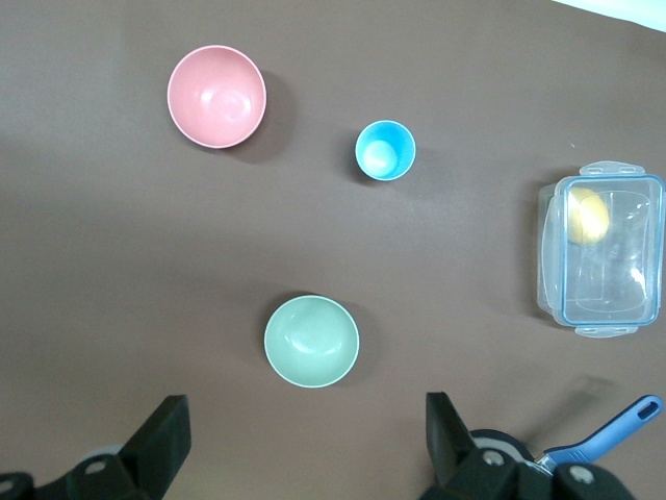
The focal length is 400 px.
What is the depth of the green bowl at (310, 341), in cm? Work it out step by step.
True size ≈ 13.8 cm
Edge pixels: (278, 308), (344, 374)
Size in the image = √((344 − 278)² + (374 − 308)²) = 93 px
Depth = focal length × true size ÷ size in the image = 400 × 13.8 ÷ 93 = 59.4 cm
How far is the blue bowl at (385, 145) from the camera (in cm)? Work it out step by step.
True size ≈ 8.5 cm
Edge pixels: (386, 120), (386, 180)
Size in the image = 180 − 120 = 60 px
Depth = focal length × true size ÷ size in the image = 400 × 8.5 ÷ 60 = 56.7 cm
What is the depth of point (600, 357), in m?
0.616
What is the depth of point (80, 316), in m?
0.628
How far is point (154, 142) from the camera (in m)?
0.599
